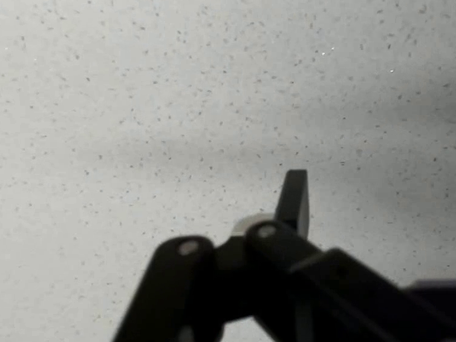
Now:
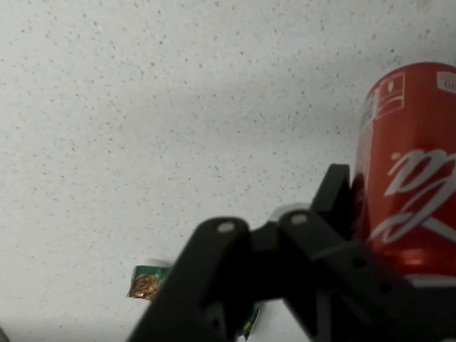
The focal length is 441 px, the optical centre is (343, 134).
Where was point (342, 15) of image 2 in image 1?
out of view
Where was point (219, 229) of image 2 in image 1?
on the gripper
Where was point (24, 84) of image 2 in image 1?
[117, 215]
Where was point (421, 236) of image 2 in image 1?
moved
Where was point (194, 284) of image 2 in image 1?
on the gripper
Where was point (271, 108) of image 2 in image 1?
[377, 263]
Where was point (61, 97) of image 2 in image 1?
[154, 231]
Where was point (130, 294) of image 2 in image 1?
out of view
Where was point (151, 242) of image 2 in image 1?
out of view
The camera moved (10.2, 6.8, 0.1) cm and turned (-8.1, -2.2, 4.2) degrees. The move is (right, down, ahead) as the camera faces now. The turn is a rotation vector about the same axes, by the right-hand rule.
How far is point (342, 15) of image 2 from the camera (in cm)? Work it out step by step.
Match in image 1: out of view, so can't triangulate
Depth ≈ 30.7 cm
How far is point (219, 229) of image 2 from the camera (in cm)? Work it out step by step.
Match in image 1: it moves with the camera, so can't triangulate
Depth ≈ 11.5 cm
